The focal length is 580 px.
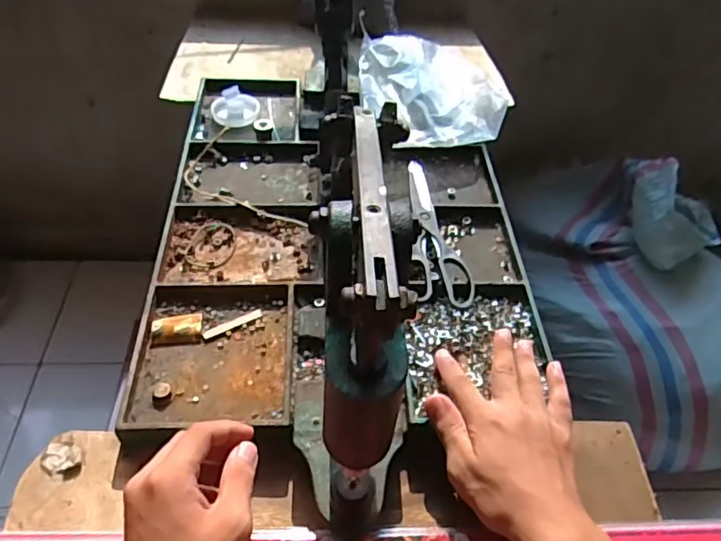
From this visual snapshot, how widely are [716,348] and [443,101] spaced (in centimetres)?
75.7

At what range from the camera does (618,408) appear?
1116 millimetres

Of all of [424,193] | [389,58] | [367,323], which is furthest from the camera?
[389,58]

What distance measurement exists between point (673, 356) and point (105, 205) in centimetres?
125.3

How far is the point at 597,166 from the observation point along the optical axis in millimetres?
1290

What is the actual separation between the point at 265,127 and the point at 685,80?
3.419 feet

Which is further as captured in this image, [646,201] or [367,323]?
[646,201]

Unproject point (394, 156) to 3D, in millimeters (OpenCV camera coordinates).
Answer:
(41, -139, 715)

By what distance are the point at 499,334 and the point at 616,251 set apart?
0.755 m

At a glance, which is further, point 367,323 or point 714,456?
point 714,456

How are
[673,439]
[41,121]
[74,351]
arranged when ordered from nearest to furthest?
[673,439] < [41,121] < [74,351]

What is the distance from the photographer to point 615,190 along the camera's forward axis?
127.4 cm

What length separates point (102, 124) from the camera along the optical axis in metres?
1.234

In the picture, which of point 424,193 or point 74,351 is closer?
point 424,193

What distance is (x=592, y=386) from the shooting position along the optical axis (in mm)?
1129

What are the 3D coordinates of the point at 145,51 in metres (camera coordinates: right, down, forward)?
(-0.414, -0.420, 1.125)

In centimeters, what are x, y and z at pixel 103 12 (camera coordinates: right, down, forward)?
(-47.8, -48.0, 108.7)

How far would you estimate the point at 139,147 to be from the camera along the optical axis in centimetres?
125.1

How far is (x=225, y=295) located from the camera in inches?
21.63

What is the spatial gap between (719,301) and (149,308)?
1.059 meters

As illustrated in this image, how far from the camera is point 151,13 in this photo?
108.7 cm

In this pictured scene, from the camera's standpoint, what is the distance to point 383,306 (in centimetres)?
23.3

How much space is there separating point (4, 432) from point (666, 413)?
1353mm
